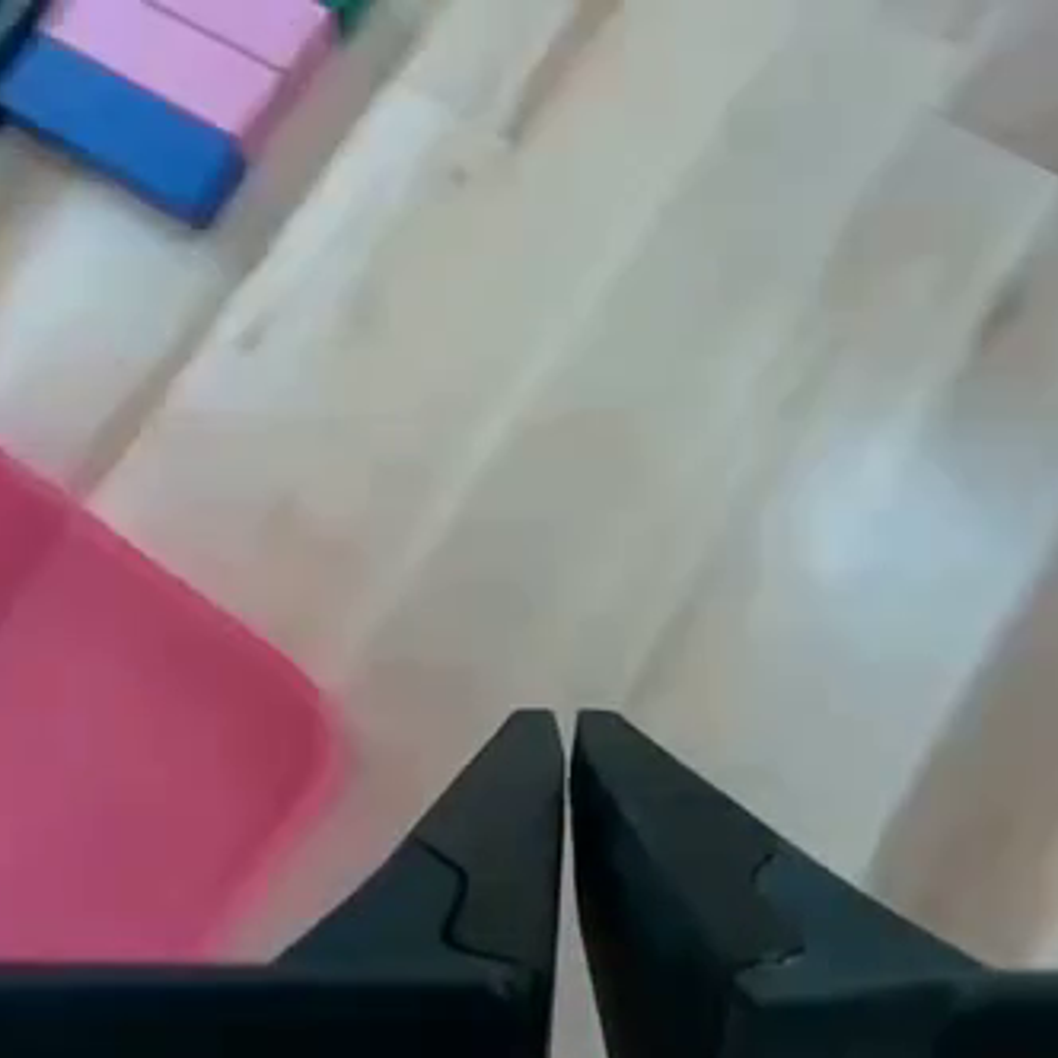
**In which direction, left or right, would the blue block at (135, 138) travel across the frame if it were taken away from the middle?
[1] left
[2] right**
1

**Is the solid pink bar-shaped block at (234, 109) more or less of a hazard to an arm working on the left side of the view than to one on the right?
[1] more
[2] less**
1

